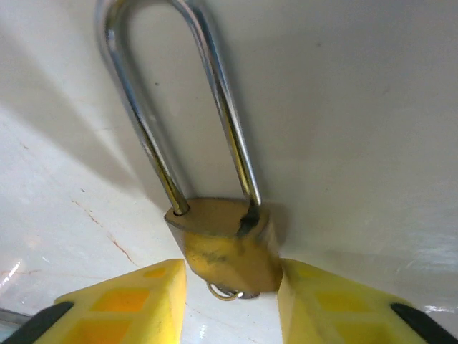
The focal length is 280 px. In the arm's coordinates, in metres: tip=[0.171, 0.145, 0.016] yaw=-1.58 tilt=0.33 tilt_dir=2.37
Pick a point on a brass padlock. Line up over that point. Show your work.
Brass padlock: at (225, 244)
Spot straight below the gripper: (231, 272)
Offset right in the picture ~ 0.001 m
Offset up in the picture ~ 0.027 m
Picture right, in the arm's axes = (cos(yaw), sin(yaw)) = (cos(-1.58), sin(-1.58)) = (-0.009, -1.000)
Picture up, in the arm's axes = (-sin(yaw), cos(yaw)) = (1.000, -0.009)
Move = offset right * picture right + offset up * picture up = 0.001 * (-0.009, -1.000) + 0.027 * (1.000, -0.009) = (0.027, -0.001) m
Goal = tip + move = (0.171, 0.145) + (0.027, -0.001) = (0.198, 0.144) m
Distance to move = sqrt(0.027**2 + (-0.001)**2) = 0.027 m
Lined up before the move (within 0.02 m)? 0.027 >= 0.02, so no
